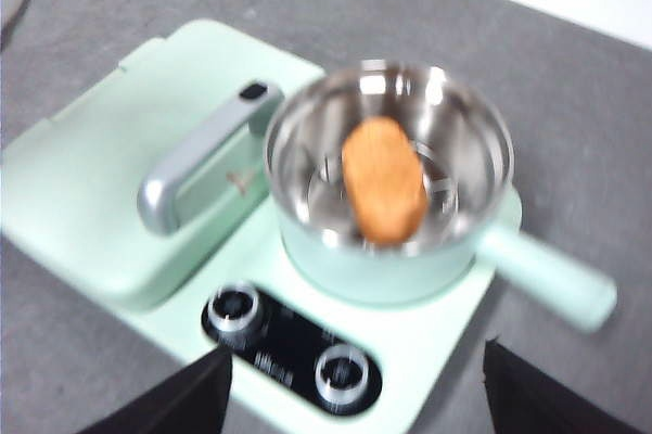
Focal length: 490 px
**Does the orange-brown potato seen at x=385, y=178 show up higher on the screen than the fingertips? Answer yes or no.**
Yes.

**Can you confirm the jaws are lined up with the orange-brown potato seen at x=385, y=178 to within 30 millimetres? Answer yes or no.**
yes

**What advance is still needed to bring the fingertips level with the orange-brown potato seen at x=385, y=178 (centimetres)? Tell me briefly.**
The axial distance from the jaws to the orange-brown potato seen at x=385, y=178 is 19.0 centimetres.

